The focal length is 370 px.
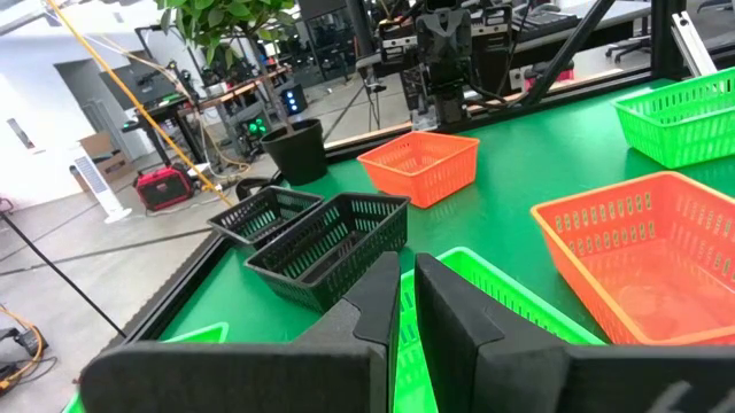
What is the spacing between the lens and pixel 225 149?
16.203 feet

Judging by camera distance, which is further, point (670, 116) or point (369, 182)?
point (369, 182)

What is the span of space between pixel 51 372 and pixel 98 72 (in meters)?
4.302

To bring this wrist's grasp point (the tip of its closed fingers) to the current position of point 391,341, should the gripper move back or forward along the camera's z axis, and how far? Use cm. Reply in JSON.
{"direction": "back", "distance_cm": 4.0}

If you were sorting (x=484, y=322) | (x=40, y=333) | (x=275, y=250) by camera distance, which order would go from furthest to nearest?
(x=40, y=333), (x=275, y=250), (x=484, y=322)

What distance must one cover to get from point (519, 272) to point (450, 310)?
294 mm

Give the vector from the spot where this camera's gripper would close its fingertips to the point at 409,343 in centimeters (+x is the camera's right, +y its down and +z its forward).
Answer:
(2.1, 8.7, 18.6)

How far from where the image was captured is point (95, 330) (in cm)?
227.6

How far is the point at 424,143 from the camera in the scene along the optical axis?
0.591 m

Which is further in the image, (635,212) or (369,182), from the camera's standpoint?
(369,182)

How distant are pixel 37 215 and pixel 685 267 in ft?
21.491

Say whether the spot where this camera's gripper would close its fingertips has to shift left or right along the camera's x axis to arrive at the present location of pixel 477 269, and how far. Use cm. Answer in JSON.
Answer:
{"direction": "right", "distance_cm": 7.0}

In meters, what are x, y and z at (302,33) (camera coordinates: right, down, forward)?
(-0.961, -2.502, 5.221)

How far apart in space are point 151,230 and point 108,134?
86.01 inches

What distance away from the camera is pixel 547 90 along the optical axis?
0.703m

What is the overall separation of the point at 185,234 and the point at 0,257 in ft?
8.533

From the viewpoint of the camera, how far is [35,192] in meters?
4.846

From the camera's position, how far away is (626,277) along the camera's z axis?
0.959 ft

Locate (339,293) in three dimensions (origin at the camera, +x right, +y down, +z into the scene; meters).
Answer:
(-0.030, 0.079, 0.357)

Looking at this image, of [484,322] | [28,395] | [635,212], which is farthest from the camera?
[28,395]

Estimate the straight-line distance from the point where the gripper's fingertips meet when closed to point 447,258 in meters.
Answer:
0.198

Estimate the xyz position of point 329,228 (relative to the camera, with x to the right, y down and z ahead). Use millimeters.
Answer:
(-52, 22, 469)

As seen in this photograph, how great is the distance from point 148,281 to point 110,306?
0.877 feet

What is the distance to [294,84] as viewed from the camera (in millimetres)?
5123

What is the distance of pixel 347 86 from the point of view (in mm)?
5726

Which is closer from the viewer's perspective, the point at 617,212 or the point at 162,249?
the point at 617,212

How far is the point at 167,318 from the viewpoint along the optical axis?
0.441 meters
